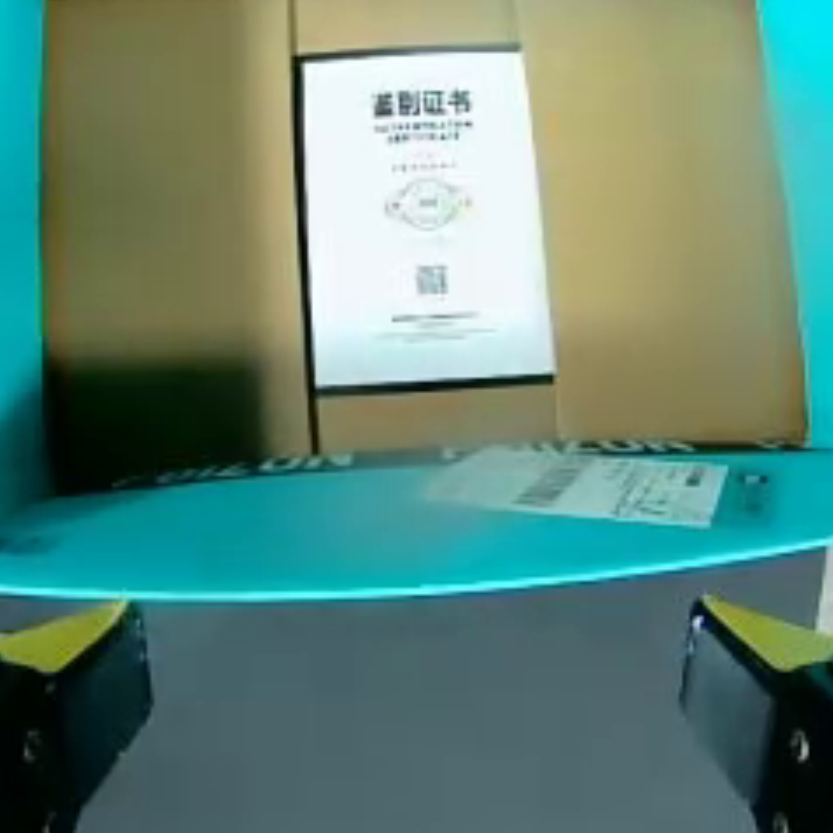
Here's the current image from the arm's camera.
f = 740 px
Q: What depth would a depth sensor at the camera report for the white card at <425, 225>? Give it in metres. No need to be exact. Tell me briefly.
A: About 0.35 metres.
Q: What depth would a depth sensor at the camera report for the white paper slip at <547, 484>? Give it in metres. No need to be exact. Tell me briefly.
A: About 0.27 metres.
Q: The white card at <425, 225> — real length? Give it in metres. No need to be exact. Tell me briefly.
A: It measures roughly 0.16 metres.
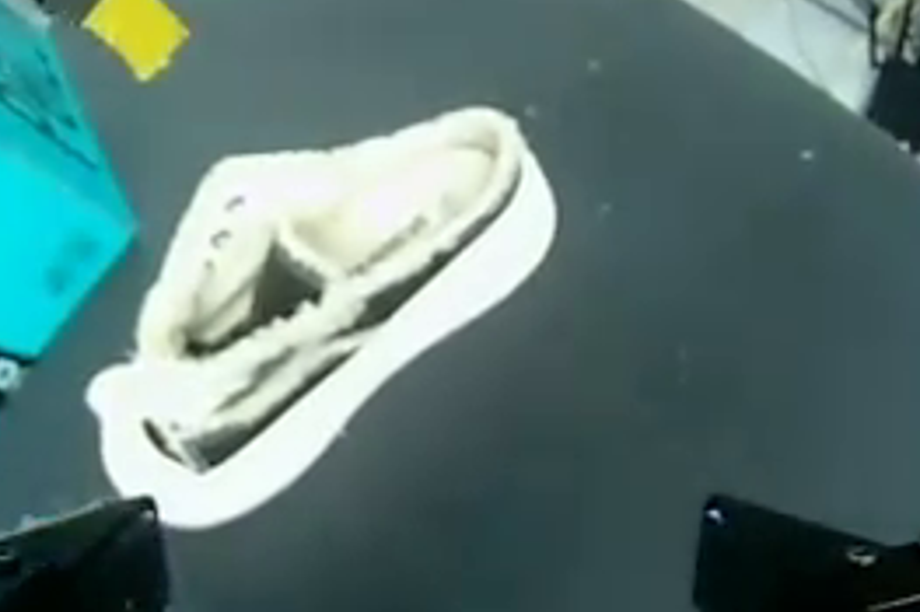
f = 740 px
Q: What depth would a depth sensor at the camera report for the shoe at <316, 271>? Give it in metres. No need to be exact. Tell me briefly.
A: About 0.30 metres.
